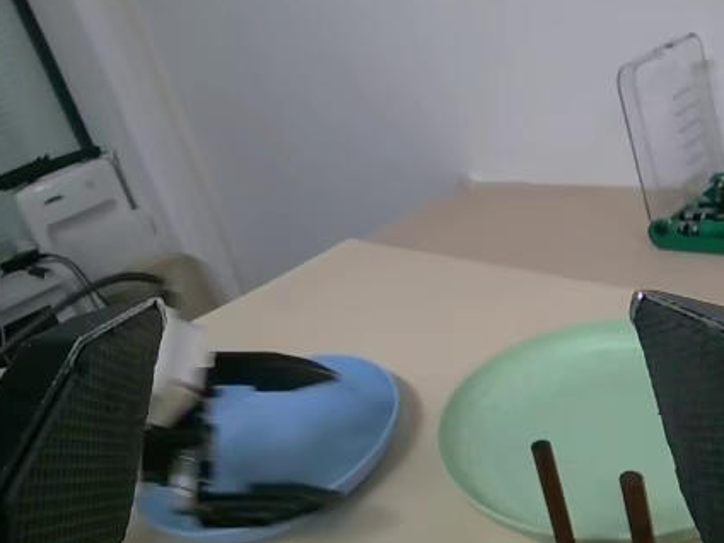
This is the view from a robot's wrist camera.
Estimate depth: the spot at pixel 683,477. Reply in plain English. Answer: The spot at pixel 683,477 sits about 9 centimetres away.
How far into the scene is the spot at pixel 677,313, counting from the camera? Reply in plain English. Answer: It's roughly 9 centimetres from the lens.
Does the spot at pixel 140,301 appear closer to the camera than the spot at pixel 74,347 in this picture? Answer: no
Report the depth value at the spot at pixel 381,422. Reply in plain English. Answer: 46 centimetres or so.
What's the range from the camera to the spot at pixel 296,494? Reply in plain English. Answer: It's 36 centimetres away.
